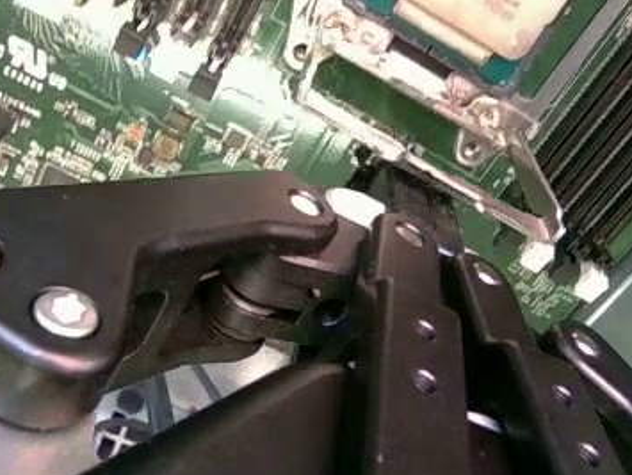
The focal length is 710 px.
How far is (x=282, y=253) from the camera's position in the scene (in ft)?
0.366

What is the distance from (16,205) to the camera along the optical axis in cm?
8.4

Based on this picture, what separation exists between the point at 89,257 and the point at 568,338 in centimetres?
8.3

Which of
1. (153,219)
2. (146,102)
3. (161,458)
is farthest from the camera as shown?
(146,102)

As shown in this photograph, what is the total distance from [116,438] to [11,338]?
202 mm

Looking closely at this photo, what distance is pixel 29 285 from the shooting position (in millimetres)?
74

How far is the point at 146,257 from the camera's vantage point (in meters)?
0.089

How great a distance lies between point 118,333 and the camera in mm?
76

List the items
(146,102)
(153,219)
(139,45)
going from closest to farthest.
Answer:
(153,219)
(139,45)
(146,102)

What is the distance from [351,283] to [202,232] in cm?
3.0

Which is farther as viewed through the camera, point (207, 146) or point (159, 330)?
point (207, 146)

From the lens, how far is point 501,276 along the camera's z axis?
0.134m

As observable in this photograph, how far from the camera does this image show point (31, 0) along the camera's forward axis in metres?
0.191

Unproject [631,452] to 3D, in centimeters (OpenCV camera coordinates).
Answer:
(5.0, 3.4, 10.8)

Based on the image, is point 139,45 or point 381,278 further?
point 139,45

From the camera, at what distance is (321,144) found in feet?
0.678

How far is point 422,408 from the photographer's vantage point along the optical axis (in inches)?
3.15

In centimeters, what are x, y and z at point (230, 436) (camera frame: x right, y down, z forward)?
(-0.9, 2.1, 7.4)

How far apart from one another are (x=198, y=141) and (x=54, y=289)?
137 mm

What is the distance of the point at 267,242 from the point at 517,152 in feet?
0.371

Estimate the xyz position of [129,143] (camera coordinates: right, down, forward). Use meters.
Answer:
(-0.055, -0.028, 0.210)

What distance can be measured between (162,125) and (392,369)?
0.466 ft
